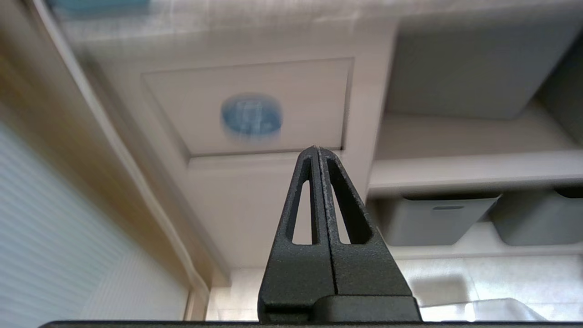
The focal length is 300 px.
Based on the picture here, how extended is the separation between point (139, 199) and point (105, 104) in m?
0.21

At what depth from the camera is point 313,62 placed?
417 mm

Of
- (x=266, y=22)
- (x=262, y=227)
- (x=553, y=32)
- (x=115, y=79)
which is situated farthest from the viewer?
(x=262, y=227)

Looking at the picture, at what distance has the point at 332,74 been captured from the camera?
1.424 ft

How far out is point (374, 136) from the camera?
531 millimetres

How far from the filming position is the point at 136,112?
0.47 meters

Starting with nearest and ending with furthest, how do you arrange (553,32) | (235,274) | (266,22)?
(266,22) < (553,32) < (235,274)

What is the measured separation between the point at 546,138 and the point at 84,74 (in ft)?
3.10

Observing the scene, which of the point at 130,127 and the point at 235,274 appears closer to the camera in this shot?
the point at 130,127

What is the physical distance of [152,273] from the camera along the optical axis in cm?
67.8

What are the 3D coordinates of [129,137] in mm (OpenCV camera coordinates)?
(-264, -50, 481)

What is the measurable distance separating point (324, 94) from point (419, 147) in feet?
1.25

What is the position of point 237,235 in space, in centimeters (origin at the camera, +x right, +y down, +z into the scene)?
(-15.1, 18.8, 82.4)

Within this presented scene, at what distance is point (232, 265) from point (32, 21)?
83.5cm

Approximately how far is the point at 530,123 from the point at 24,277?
1052mm

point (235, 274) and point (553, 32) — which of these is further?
point (235, 274)

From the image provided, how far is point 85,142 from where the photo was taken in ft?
1.46

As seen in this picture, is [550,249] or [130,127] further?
[550,249]

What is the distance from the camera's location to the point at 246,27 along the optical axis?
33.7 cm

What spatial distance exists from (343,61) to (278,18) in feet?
0.40

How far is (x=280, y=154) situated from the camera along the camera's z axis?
589 mm

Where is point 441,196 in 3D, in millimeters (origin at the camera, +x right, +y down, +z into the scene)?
(393, 73, 772)

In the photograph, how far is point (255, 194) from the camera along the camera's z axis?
66.6 cm
